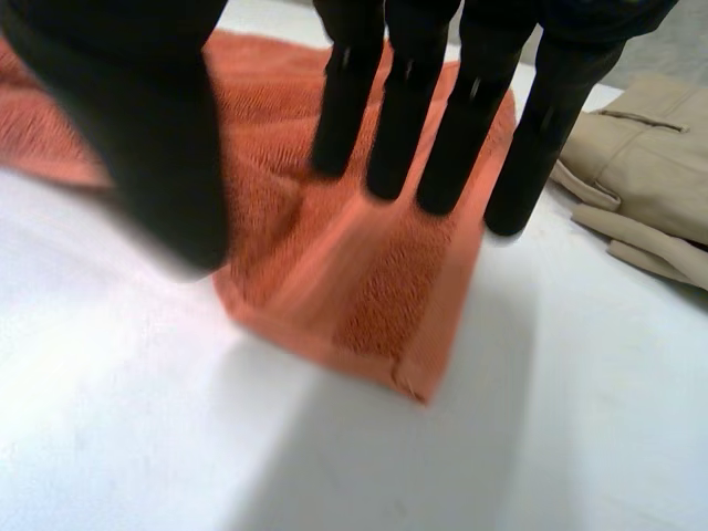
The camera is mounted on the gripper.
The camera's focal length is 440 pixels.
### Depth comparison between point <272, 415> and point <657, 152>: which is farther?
point <657, 152>

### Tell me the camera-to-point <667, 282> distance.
22.5 centimeters

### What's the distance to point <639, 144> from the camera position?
24.1 centimeters

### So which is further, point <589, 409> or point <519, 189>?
point <589, 409>

